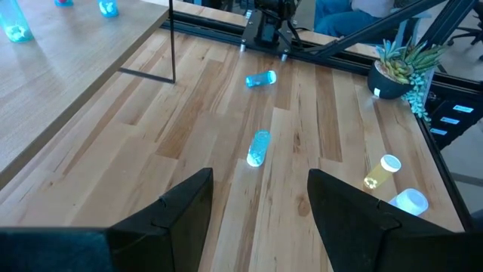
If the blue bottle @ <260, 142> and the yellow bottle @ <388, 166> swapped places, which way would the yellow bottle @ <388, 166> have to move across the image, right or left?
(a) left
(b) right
(a)
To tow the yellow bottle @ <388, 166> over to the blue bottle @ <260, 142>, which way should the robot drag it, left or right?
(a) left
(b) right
(a)
